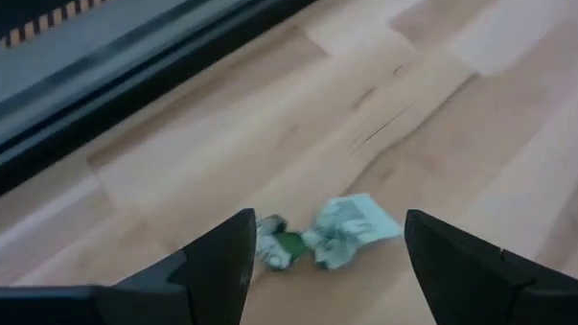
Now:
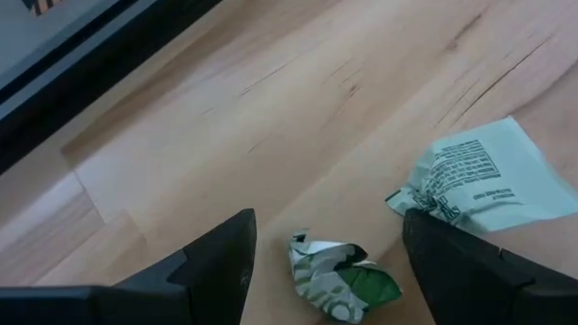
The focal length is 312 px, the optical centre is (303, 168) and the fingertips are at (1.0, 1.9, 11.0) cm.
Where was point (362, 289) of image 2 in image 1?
[287, 245]
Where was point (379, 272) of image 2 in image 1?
[296, 235]
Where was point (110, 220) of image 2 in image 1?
[121, 208]
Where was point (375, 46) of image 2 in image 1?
[308, 103]
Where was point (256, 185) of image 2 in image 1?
[226, 187]
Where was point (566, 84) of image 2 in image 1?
[417, 134]
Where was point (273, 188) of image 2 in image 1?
[237, 189]
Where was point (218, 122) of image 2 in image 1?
[203, 146]
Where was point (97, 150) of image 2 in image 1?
[113, 160]
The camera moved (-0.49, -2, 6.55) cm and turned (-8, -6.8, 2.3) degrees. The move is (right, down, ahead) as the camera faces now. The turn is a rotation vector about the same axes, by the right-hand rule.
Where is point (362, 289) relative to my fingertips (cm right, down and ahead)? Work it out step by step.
Match in image 1: (287, 245)
Lens distortion: small
Without the rotation = (287, 245) rotated by (8, 6.8, -2.3) degrees = (326, 200)
Parallax in y = 200 - 289 = -89 px
Pixels from centre = 200 - 168 = 32 px
Depth = (focal length * move down - pixels from centre * move ahead) / parallax = (312 * (-2) - 32 * 6.55) / (-89) = (-624 - 209.6) / (-89) = -833.6 / (-89) = 9.4 cm
Right of the camera = (x - centre x) * depth / focal length = (362 - 303) * 9.4 / 312 = 1.8 cm
Down from the camera = (y - centre y) * depth / focal length = (289 - 168) * 9.4 / 312 = 3.6 cm
From the fingertips = (right, down, depth) - fingertips = (1.8, 3.6, 9.4) - (1.0, 1.9, 11.0) = (0.8, 1.7, -1.6) cm
If I closed now, would that point be between the fingertips? maybe
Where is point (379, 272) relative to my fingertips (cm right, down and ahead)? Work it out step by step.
Match in image 1: (296, 235)
Lens distortion: small
Without the rotation = (296, 235) rotated by (8, 6.8, -2.3) degrees = (335, 190)
Parallax in y = 190 - 272 = -82 px
Pixels from centre = 190 - 168 = 22 px
Depth = (focal length * move down - pixels from centre * move ahead) / parallax = (312 * (-2) - 22 * 6.55) / (-82) = (-624 - 144.1) / (-82) = -768.1 / (-82) = 9.4 cm
Right of the camera = (x - centre x) * depth / focal length = (379 - 303) * 9.4 / 312 = 2.3 cm
Down from the camera = (y - centre y) * depth / focal length = (272 - 168) * 9.4 / 312 = 3.1 cm
From the fingertips = (right, down, depth) - fingertips = (2.3, 3.1, 9.4) - (1.0, 1.9, 11.0) = (1.3, 1.2, -1.6) cm
If I closed now, would that point be between the fingertips? yes
